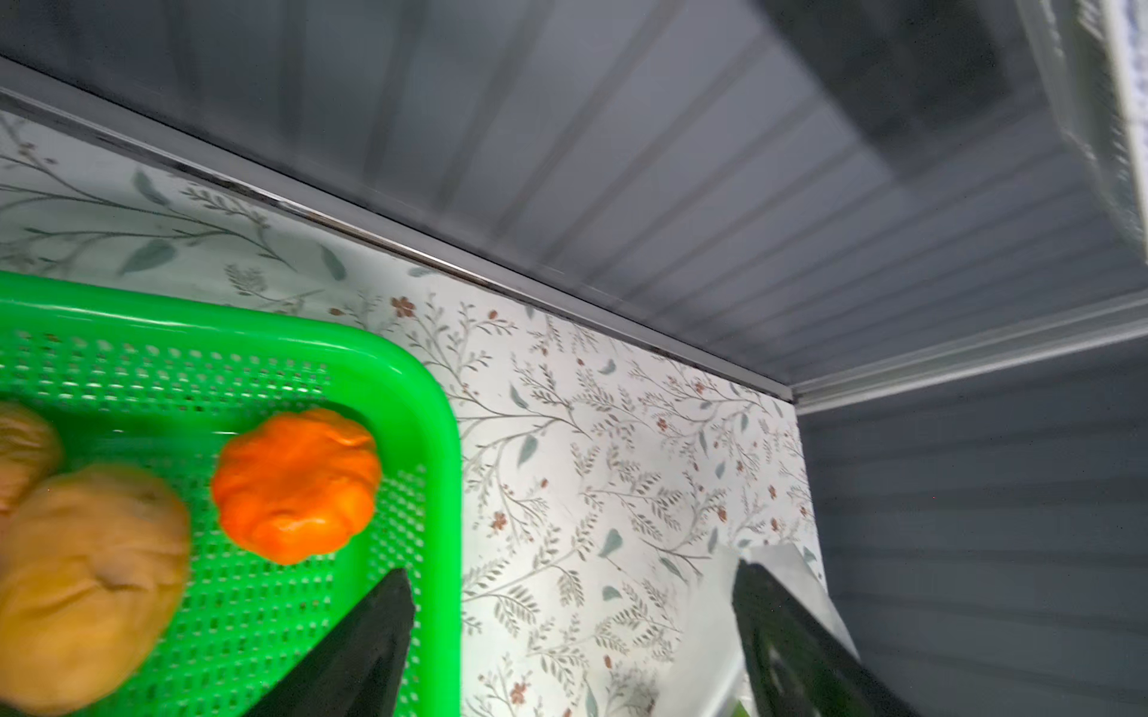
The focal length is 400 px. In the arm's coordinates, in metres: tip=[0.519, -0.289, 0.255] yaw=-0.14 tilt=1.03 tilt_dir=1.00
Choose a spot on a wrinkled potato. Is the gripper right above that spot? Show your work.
Wrinkled potato: pixel (97, 541)
Spot straight below the gripper: (371, 569)
Offset right in the image ≈ -0.118 m
Offset up in the image ≈ 0.014 m
Image right, in the arm's axes = (cos(yaw), sin(yaw)) = (cos(-0.14), sin(-0.14)) = (0.990, -0.140)
Image up, in the arm's axes = (-sin(yaw), cos(yaw)) = (0.140, 0.990)
Move = offset right × image right + offset up × image up = -0.118 × (0.990, -0.140) + 0.014 × (0.140, 0.990) = (-0.115, 0.030) m
Target = tip + move = (0.519, -0.289) + (-0.115, 0.030) = (0.404, -0.259) m
Distance to move = √((-0.115)² + 0.030²) = 0.119 m
Lined up (within 0.02 m)? 0.119 ≥ 0.02, so no
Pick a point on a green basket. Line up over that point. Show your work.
Green basket: pixel (149, 377)
Spot straight below the gripper: (371, 569)
Offset right in the image ≈ -0.125 m
Offset up in the image ≈ 0.082 m
Image right, in the arm's axes = (cos(yaw), sin(yaw)) = (cos(-0.14), sin(-0.14)) = (0.990, -0.140)
Image up, in the arm's axes = (-sin(yaw), cos(yaw)) = (0.140, 0.990)
Move = offset right × image right + offset up × image up = -0.125 × (0.990, -0.140) + 0.082 × (0.140, 0.990) = (-0.112, 0.099) m
Target = tip + move = (0.519, -0.289) + (-0.112, 0.099) = (0.407, -0.190) m
Distance to move = √((-0.112)² + 0.099²) = 0.149 m
Lined up to begin with (within 0.02 m)? 0.149 ≥ 0.02, so no
